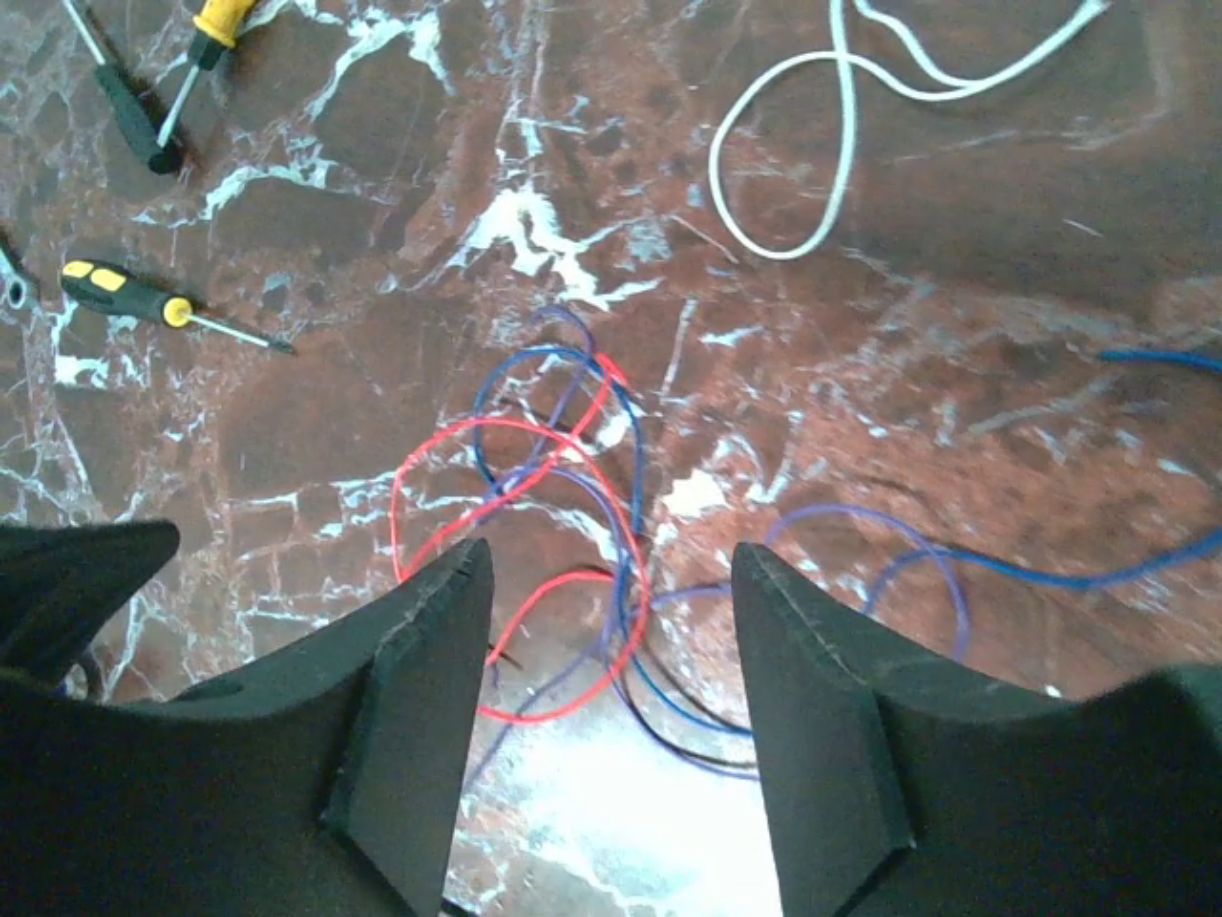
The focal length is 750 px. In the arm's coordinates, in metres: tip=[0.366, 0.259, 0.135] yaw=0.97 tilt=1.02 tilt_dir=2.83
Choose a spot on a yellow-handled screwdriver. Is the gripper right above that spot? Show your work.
Yellow-handled screwdriver: at (218, 37)
Going straight down, the gripper lands at: (748, 541)
Offset right in the image: about -0.249 m
Offset up in the image: about 0.241 m
Image right, in the arm's axes = (cos(yaw), sin(yaw)) = (cos(0.97), sin(0.97)) = (0.565, 0.825)
Image up, in the arm's axes = (-sin(yaw), cos(yaw)) = (-0.825, 0.565)
Move = offset right * image right + offset up * image up = -0.249 * (0.565, 0.825) + 0.241 * (-0.825, 0.565) = (-0.340, -0.069) m
Target = tip + move = (0.366, 0.259) + (-0.340, -0.069) = (0.026, 0.190) m
Length of the move = sqrt((-0.340)^2 + (-0.069)^2) = 0.347 m
Lined up (within 0.02 m)? 0.347 >= 0.02, so no
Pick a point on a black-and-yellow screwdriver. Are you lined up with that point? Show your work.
Black-and-yellow screwdriver: at (104, 287)
Going straight down, the gripper lands at: (748, 541)
Offset right in the image: about -0.323 m
Offset up in the image: about 0.126 m
Image right, in the arm's axes = (cos(yaw), sin(yaw)) = (cos(0.97), sin(0.97)) = (0.565, 0.825)
Image up, in the arm's axes = (-sin(yaw), cos(yaw)) = (-0.825, 0.565)
Move = offset right * image right + offset up * image up = -0.323 * (0.565, 0.825) + 0.126 * (-0.825, 0.565) = (-0.286, -0.195) m
Target = tip + move = (0.366, 0.259) + (-0.286, -0.195) = (0.080, 0.064) m
Length of the move = sqrt((-0.286)^2 + (-0.195)^2) = 0.346 m
Lined up (within 0.02 m)? 0.346 >= 0.02, so no
